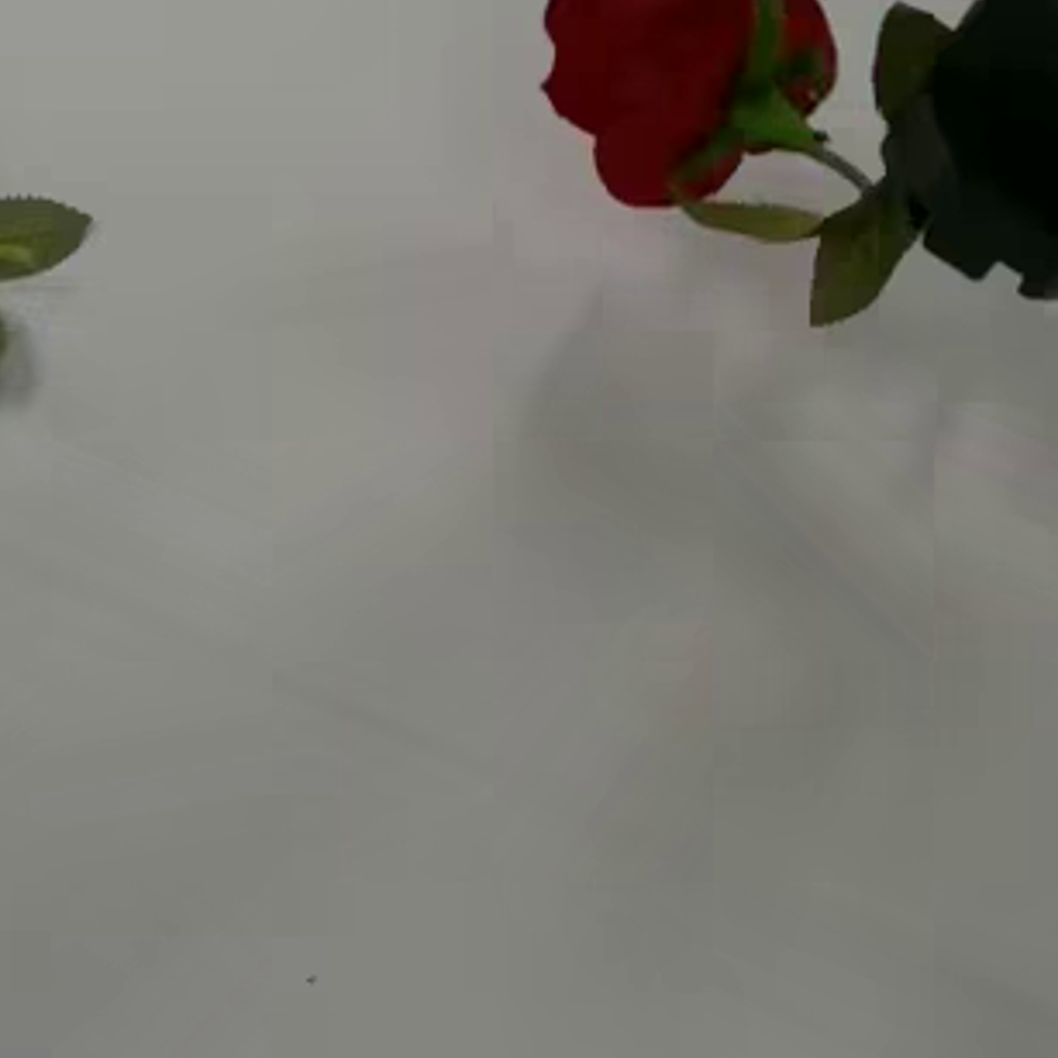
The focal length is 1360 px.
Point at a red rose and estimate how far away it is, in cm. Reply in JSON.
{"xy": [649, 39], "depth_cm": 38.3}
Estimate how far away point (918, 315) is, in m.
0.490
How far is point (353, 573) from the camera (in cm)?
39.4
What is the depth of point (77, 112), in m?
0.498
